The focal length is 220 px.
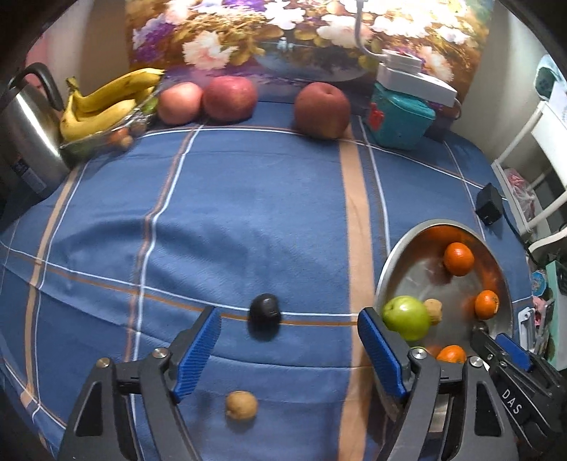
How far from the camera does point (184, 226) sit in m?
0.193

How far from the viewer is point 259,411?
0.469ft

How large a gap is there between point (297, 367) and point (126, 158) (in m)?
0.336

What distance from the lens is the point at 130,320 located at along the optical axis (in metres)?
0.158

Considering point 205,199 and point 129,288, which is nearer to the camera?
point 129,288

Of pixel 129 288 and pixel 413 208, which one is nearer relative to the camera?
pixel 129 288

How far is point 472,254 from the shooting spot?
0.659 ft

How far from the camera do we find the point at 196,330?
3.26 inches

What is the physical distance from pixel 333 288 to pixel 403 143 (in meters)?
0.244

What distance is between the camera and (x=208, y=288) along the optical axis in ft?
0.584

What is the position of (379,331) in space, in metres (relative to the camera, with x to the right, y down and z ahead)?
(0.043, 0.038, 0.089)

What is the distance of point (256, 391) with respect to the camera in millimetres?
150

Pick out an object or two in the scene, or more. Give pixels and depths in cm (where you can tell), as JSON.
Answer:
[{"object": "small brown fruit", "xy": [241, 405], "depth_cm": 12.7}, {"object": "teal box", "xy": [400, 119], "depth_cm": 22.3}, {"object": "kettle", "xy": [24, 130]}, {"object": "dark plum", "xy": [265, 309], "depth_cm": 16.1}, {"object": "steel bowl", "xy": [393, 256], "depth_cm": 17.1}]

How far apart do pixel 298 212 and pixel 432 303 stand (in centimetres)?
16.1

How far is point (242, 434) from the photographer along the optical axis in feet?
0.433

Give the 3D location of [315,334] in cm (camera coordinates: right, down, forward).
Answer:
(2.4, 7.1, 17.1)

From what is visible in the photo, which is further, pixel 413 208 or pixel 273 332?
pixel 413 208

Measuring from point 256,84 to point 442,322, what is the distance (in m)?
0.410
